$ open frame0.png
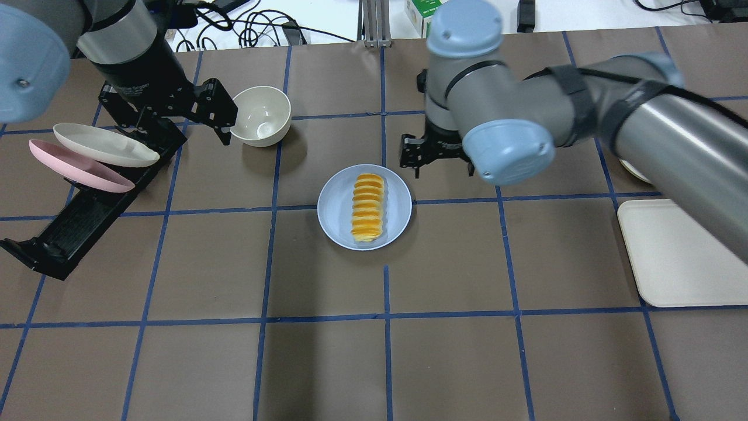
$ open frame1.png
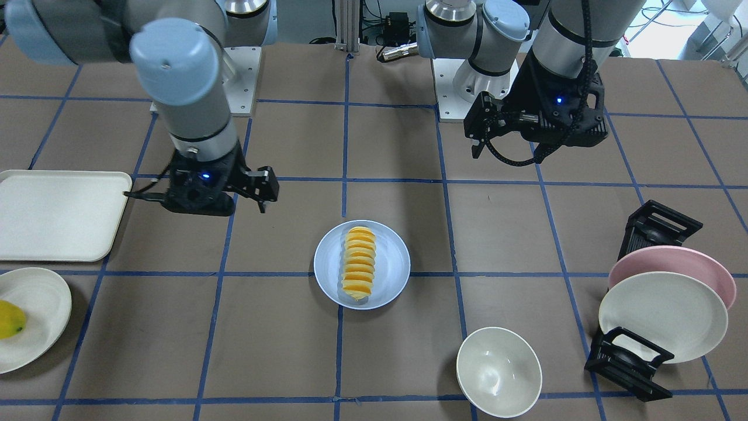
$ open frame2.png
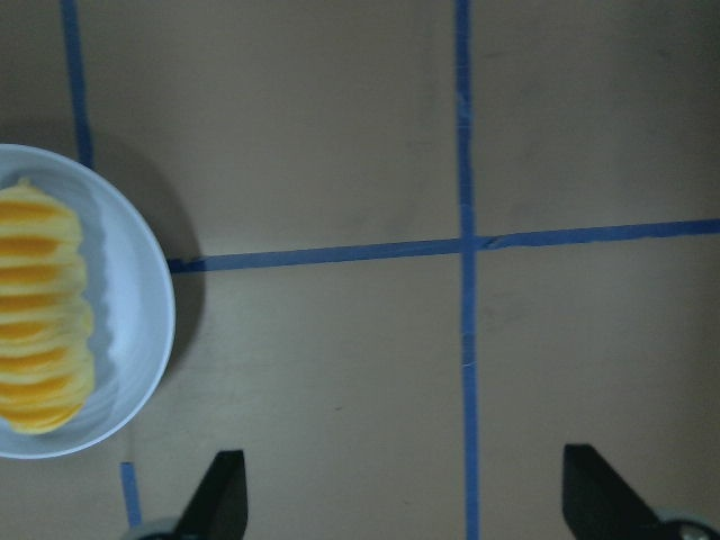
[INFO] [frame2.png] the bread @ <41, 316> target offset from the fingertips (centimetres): left 20.5, up 1.7 and forward 15.4
